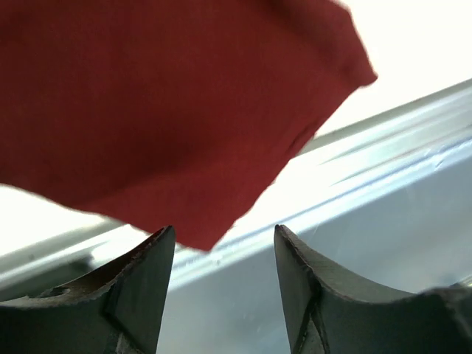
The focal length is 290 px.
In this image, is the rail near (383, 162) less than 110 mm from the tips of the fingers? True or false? false
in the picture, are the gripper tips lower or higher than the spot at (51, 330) higher
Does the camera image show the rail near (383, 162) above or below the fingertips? above
